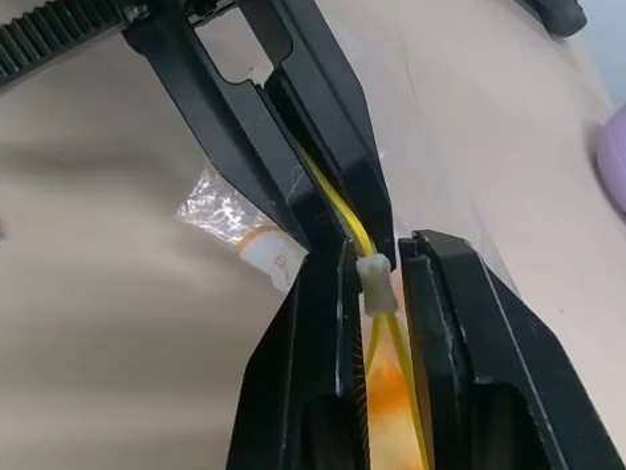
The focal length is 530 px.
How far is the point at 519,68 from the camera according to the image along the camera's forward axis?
44.5 centimetres

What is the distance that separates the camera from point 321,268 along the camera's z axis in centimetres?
8.4

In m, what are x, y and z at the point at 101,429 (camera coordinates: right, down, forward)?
(-0.056, 0.051, 0.143)

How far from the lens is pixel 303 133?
0.377 ft

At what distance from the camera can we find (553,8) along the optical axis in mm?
508

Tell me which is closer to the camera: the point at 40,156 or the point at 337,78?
the point at 337,78

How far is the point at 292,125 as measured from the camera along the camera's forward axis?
0.384 ft

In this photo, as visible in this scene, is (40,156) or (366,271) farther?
(40,156)

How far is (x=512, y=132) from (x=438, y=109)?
8.9 centimetres

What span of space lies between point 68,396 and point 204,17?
104mm

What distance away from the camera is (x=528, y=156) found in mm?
378

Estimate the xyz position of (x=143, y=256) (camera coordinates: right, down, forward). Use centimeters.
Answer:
(-5.3, 0.7, 16.8)

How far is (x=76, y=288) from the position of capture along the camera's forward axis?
0.499ft

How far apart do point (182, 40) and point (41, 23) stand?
0.098 feet

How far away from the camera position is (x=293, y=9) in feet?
0.364

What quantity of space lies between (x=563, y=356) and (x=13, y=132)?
6.30 inches

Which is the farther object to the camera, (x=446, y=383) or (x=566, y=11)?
(x=566, y=11)
